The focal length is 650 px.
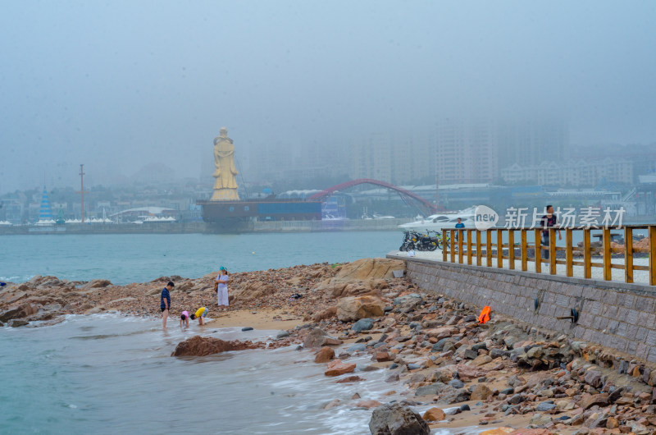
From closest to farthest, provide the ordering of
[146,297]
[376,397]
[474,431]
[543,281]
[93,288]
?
[474,431] < [376,397] < [543,281] < [146,297] < [93,288]

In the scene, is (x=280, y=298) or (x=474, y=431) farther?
(x=280, y=298)

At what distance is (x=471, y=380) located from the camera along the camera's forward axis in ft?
30.9

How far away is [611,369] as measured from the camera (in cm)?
818

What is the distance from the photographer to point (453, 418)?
8.01 m

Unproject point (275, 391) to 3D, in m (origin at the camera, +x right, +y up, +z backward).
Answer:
(-0.89, -2.94, -10.93)

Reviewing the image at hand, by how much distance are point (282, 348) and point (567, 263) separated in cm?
680

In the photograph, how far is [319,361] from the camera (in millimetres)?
12680

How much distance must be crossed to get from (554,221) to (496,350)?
618 centimetres

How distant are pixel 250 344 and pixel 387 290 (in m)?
5.46

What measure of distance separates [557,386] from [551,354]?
1.20 m

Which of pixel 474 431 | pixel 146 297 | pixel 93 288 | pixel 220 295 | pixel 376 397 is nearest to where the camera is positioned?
pixel 474 431

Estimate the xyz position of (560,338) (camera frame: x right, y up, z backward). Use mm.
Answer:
(3526, -1834, -9820)

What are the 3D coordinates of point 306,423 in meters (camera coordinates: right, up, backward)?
(-0.30, -2.86, -9.02)

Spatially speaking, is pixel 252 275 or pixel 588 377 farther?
pixel 252 275

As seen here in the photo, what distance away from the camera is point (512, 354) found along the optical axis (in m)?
9.87

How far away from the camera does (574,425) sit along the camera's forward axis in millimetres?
6914

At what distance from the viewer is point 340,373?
11406mm

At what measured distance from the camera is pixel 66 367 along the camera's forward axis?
584 inches

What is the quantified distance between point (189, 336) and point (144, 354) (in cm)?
217

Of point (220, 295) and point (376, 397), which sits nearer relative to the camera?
point (376, 397)

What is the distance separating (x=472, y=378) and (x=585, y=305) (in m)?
2.00

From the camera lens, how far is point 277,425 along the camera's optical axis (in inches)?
359
